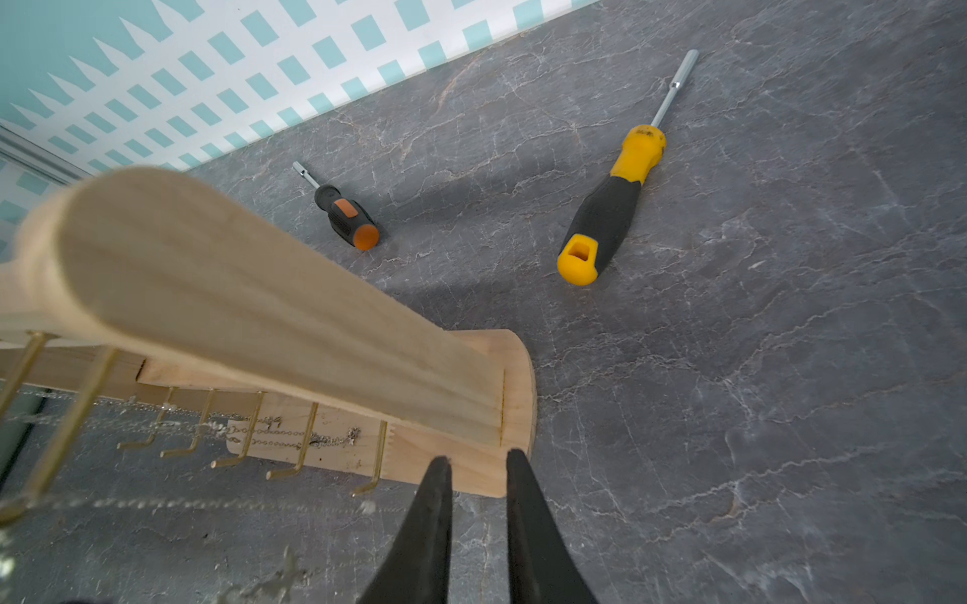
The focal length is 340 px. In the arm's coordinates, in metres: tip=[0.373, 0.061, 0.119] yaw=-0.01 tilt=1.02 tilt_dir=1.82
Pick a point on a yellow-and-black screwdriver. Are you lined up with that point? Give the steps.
Yellow-and-black screwdriver: pixel (606, 212)
Where the gripper would land if it went straight down: (554, 489)
Offset right in the picture ~ 0.053 m
Offset up in the picture ~ 0.139 m
Picture right, in the arm's axes = (cos(yaw), sin(yaw)) = (cos(-0.01), sin(-0.01)) = (1.000, -0.010)
Picture up, in the arm's axes = (-sin(yaw), cos(yaw)) = (0.010, 1.000)
Move = offset right * picture right + offset up * picture up = 0.053 * (1.000, -0.010) + 0.139 * (0.010, 1.000) = (0.054, 0.138) m
Target = tip + move = (0.373, 0.061) + (0.054, 0.138) = (0.427, 0.199) m
Length of the move = sqrt(0.054**2 + 0.138**2) = 0.148 m
Lined up (within 0.02 m)? 0.148 >= 0.02, so no
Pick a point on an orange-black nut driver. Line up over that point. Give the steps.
Orange-black nut driver: pixel (350, 221)
Where the gripper would land if it went straight down: (554, 489)
Offset right in the picture ~ -0.150 m
Offset up in the picture ~ 0.193 m
Picture right, in the arm's axes = (cos(yaw), sin(yaw)) = (cos(-0.01), sin(-0.01)) = (1.000, -0.010)
Picture up, in the arm's axes = (-sin(yaw), cos(yaw)) = (0.010, 1.000)
Move = offset right * picture right + offset up * picture up = -0.150 * (1.000, -0.010) + 0.193 * (0.010, 1.000) = (-0.148, 0.195) m
Target = tip + move = (0.373, 0.061) + (-0.148, 0.195) = (0.225, 0.256) m
Length of the move = sqrt((-0.148)**2 + 0.195**2) = 0.245 m
Already lined up (within 0.02 m)? 0.245 >= 0.02, so no
